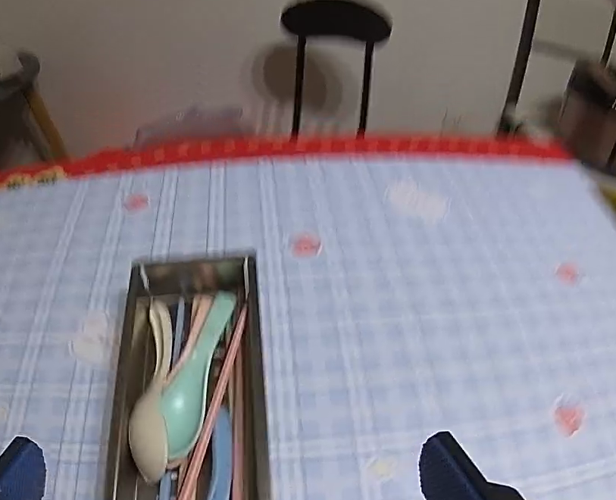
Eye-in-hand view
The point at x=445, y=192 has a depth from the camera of 0.489 m.
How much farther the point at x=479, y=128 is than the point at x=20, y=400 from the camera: 1.138 m.
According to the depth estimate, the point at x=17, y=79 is 0.864 m from the camera.
